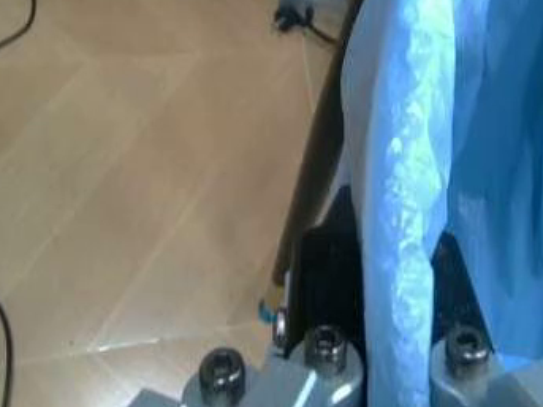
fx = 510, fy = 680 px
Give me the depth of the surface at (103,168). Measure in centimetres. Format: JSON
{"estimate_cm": 89.7}
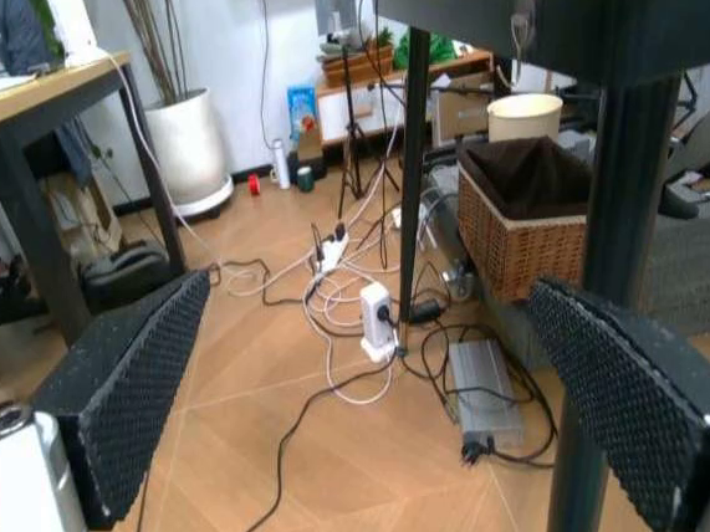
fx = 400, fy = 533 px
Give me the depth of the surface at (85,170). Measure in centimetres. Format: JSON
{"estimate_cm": 170.9}
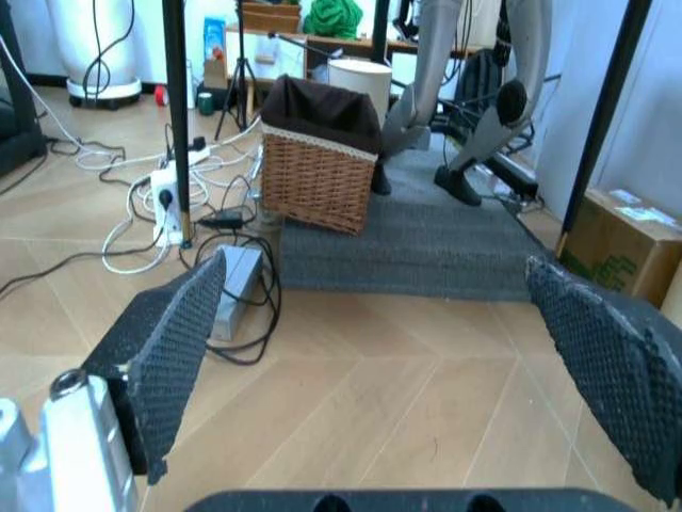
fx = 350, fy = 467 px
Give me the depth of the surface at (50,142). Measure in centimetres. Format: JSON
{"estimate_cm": 162.4}
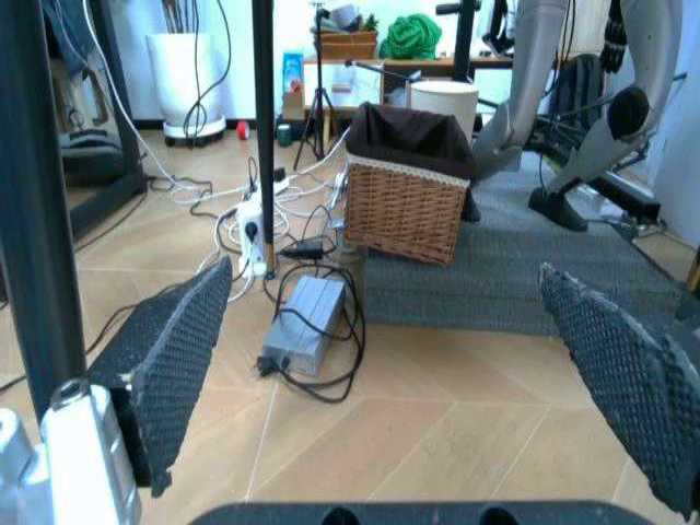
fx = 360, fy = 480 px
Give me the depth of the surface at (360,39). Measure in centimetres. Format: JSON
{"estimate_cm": 211.3}
